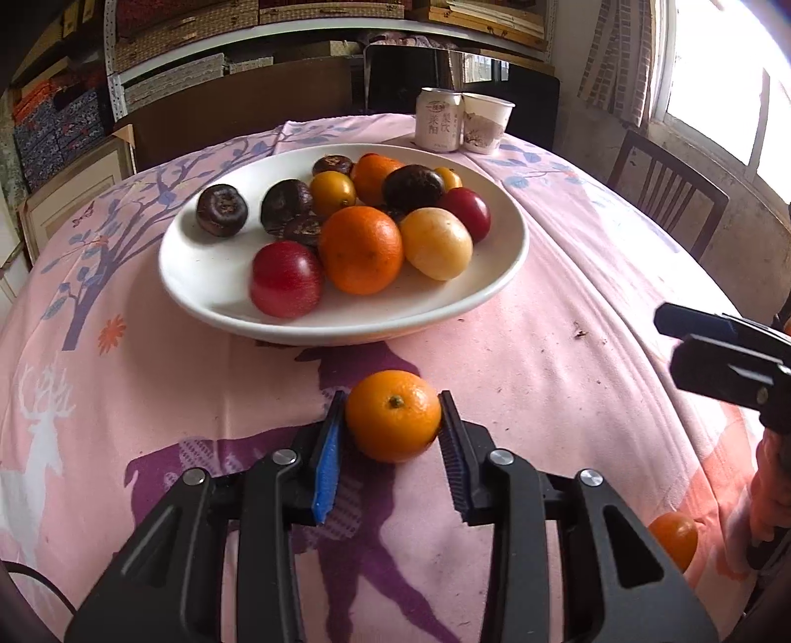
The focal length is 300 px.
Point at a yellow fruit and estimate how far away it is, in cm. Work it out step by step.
Pixel: (436, 244)
Opposite edges: (430, 208), (444, 281)
Size in pixels = √((444 - 430)² + (281 - 208)²) = 74 px
True size ≈ 4.0 cm
Distance = focal length · true size / size in pixels = 300 · 4.0 / 74 = 16.2 cm
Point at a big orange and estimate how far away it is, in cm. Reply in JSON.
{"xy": [361, 250], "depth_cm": 13.9}
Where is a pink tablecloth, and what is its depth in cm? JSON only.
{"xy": [544, 376], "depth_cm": 14.7}
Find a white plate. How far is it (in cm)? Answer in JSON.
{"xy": [208, 277], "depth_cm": 16.9}
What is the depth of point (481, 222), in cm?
18.1
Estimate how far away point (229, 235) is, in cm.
19.8
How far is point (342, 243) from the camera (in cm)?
13.9
